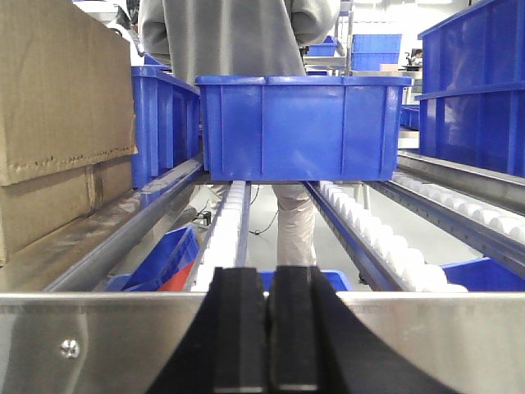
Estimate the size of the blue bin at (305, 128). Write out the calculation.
Physical size ≈ 32.4 cm
Edges: (203, 128), (398, 128)
Apparent size = 398 − 203 = 195 px
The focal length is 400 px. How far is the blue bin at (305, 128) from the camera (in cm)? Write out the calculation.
Depth = focal length × physical size ÷ apparent size = 400 × 32.4 ÷ 195 = 66.5 cm
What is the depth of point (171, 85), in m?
0.695
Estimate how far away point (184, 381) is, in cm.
7.2
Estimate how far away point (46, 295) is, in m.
0.190
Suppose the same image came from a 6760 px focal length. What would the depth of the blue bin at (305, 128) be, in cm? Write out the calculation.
Depth = focal length × physical size ÷ apparent size = 6760 × 32.4 ÷ 195 = 1123.2 cm
